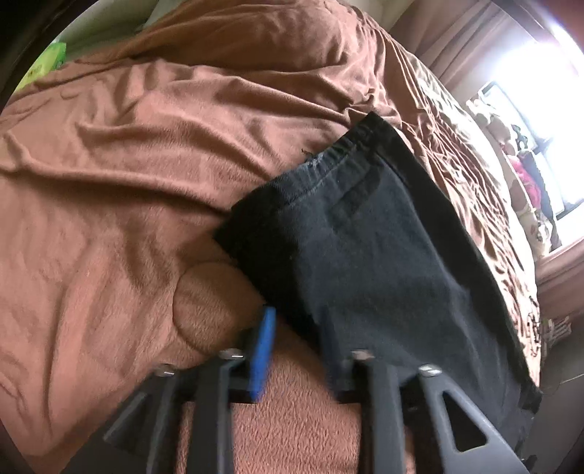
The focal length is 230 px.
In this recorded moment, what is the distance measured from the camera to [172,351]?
93 millimetres

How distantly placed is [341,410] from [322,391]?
0.067ft

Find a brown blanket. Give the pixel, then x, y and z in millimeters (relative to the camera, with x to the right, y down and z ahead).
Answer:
[127, 182], at (-103, -44, 107)

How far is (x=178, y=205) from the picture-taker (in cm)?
12.2

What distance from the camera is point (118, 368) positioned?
0.242 feet

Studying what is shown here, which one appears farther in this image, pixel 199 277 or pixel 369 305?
pixel 369 305

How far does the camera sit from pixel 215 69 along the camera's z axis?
180mm

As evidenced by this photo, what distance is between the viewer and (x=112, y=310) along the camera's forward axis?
85 millimetres

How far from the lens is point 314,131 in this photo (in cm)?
21.6

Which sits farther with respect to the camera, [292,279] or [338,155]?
[338,155]

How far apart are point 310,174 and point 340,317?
0.096 meters

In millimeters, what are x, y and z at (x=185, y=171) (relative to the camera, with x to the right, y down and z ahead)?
(-72, -55, 132)

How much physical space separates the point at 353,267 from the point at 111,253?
150mm

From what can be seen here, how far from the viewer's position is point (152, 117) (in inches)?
5.04

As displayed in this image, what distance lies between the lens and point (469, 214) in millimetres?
291

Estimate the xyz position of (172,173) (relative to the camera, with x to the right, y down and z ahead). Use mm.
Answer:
(-79, -52, 126)

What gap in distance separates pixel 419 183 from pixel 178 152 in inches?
8.99

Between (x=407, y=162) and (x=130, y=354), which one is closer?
(x=130, y=354)
